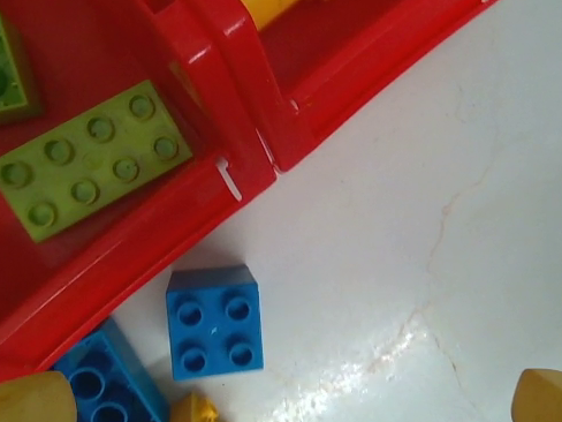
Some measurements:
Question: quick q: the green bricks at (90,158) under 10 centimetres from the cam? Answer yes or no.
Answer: No.

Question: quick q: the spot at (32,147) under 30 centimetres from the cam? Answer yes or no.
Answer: Yes.

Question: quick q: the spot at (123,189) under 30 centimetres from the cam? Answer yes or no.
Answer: Yes.

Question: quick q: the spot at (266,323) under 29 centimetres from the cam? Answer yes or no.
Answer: Yes.

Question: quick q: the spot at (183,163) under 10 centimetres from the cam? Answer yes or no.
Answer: No.

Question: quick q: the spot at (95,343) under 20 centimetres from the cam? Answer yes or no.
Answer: Yes.

